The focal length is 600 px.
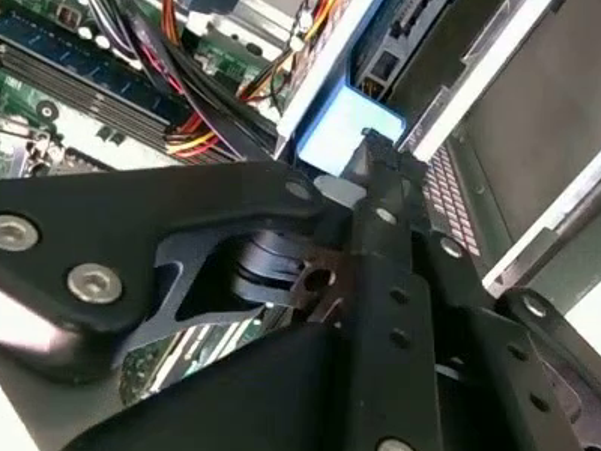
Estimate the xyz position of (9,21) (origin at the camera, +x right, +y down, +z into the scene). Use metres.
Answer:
(-0.137, -0.096, 0.286)

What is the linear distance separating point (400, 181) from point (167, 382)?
238 millimetres

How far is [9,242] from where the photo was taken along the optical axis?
0.073 meters

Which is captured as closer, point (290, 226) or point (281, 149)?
point (290, 226)

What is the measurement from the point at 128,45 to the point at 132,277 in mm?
198

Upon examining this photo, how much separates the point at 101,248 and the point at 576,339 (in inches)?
3.34

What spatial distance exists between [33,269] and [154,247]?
0.056ft

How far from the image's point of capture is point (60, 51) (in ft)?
0.952

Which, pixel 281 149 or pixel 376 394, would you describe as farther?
pixel 281 149

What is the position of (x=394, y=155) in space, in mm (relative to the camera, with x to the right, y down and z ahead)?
(24, -18, 151)

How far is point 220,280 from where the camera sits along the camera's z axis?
11.0 centimetres

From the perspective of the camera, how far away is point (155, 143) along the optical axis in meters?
0.329

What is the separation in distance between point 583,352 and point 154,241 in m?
0.077

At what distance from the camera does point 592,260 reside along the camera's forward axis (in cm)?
17.1

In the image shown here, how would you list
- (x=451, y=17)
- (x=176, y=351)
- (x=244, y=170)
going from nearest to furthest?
(x=244, y=170) → (x=451, y=17) → (x=176, y=351)

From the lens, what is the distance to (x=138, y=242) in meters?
0.083

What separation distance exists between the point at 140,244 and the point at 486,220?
192 mm

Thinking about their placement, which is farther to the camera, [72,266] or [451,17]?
[451,17]

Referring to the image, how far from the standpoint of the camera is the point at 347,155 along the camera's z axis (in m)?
0.178

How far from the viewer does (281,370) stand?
0.077 meters

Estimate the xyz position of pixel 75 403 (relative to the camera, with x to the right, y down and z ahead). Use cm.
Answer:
(-2.6, 2.0, 7.0)

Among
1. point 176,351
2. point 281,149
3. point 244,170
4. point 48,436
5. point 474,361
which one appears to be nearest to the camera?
point 48,436

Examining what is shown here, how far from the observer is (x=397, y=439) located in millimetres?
66
